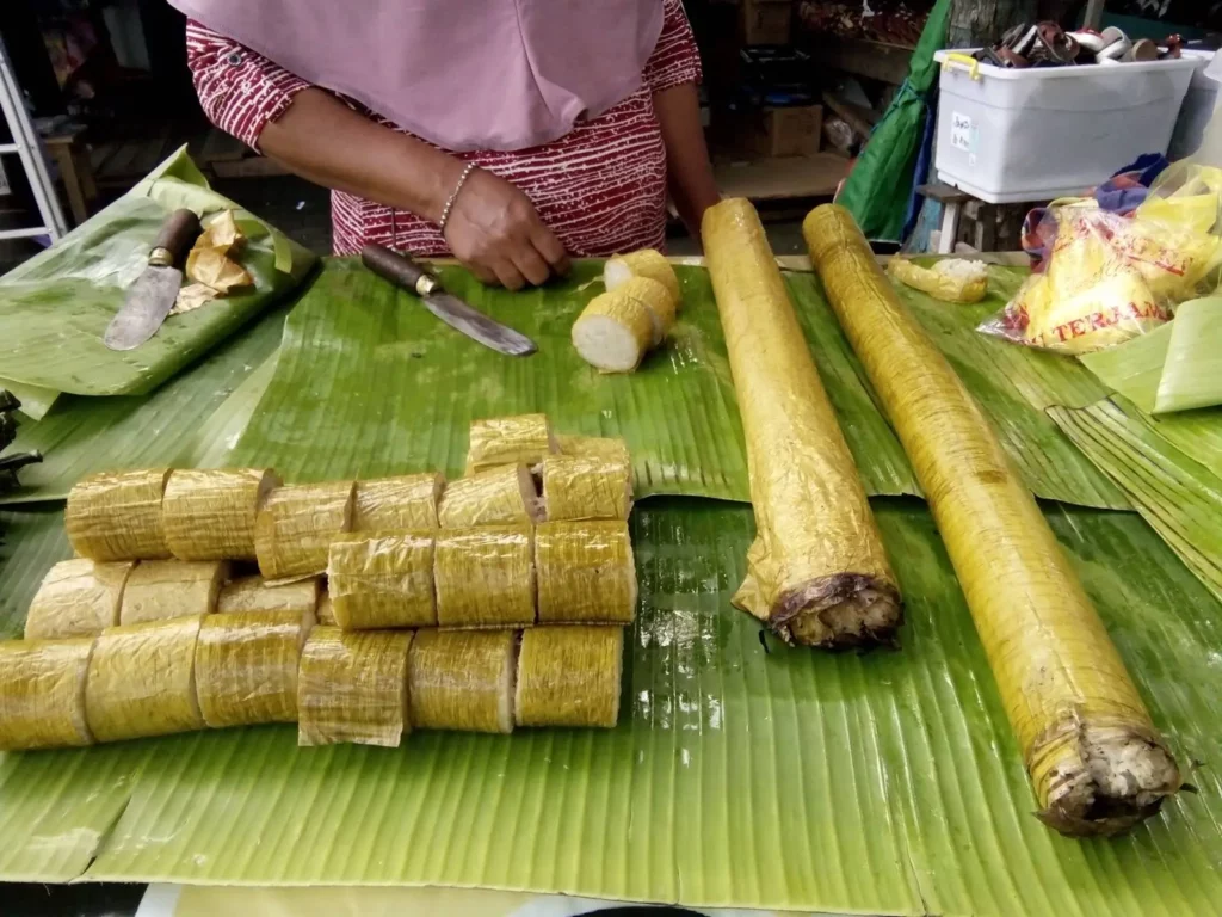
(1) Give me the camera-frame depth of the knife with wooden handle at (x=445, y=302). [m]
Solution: about 1.363 m
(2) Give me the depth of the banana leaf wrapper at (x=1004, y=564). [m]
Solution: about 0.905 m
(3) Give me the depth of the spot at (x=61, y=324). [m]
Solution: about 1.316 m
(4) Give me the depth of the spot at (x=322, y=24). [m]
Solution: about 1.307 m
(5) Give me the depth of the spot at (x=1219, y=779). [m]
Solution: about 0.833 m
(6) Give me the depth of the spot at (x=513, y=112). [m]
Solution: about 1.390 m
